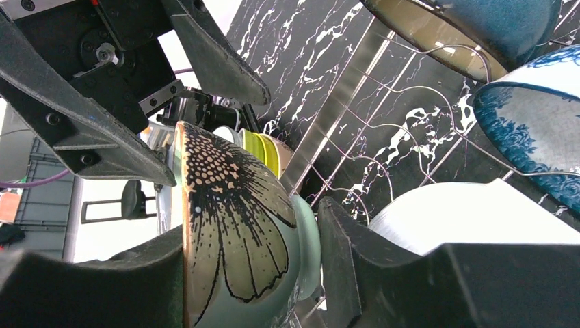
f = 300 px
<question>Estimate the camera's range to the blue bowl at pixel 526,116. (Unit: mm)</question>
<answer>167</answer>
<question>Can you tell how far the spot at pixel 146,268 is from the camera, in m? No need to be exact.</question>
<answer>0.07</answer>
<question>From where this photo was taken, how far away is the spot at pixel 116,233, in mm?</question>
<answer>2292</answer>
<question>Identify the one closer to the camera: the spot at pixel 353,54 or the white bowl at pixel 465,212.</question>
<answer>white bowl at pixel 465,212</answer>
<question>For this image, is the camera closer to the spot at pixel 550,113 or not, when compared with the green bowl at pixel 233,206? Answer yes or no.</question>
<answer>No</answer>
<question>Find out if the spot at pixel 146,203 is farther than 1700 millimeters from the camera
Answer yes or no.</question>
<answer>Yes</answer>
